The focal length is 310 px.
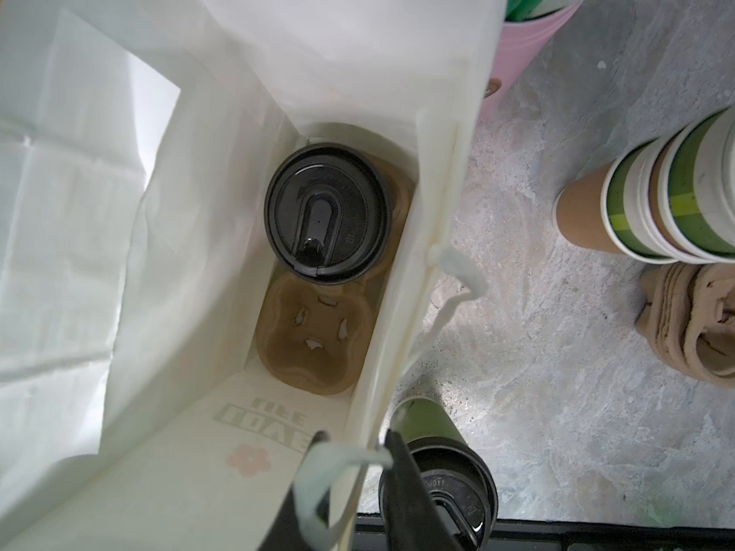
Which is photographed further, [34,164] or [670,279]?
[670,279]

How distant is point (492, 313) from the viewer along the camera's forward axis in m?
0.34

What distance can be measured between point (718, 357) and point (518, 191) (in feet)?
0.70

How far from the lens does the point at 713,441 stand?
13.48 inches

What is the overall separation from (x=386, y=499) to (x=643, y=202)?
232mm

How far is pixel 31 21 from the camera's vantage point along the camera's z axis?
8.3 cm

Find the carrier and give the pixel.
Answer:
(312, 333)

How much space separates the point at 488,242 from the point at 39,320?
33.5 centimetres

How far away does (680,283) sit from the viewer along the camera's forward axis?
0.882ft

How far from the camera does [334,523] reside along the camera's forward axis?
0.07m

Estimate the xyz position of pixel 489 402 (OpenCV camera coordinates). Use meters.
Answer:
(0.132, 0.128, 0.344)

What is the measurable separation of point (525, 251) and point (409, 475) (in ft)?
1.00

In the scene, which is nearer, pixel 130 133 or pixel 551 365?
pixel 130 133

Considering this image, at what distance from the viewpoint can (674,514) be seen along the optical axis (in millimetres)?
349

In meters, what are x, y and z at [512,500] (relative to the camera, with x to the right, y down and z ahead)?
(0.159, 0.232, 0.352)

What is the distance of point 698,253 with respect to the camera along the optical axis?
193mm

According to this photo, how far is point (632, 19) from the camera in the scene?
312 mm

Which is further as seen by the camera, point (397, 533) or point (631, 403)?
point (631, 403)
